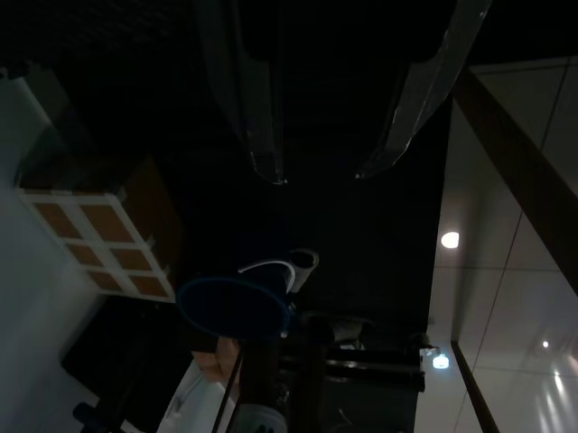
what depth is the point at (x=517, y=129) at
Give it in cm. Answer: 41.7 cm
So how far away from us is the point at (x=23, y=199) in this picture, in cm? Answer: 77.7 cm
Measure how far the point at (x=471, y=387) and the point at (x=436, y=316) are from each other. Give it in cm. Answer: 22.3 cm
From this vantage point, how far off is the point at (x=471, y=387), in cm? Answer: 107.3 cm
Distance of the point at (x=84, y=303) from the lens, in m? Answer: 0.945 m
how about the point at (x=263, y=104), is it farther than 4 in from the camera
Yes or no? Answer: no
